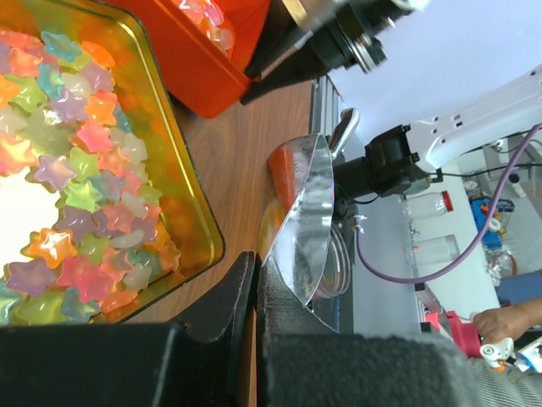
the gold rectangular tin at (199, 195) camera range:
220 millimeters
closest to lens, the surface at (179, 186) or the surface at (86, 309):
the surface at (86, 309)
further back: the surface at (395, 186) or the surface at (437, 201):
the surface at (437, 201)
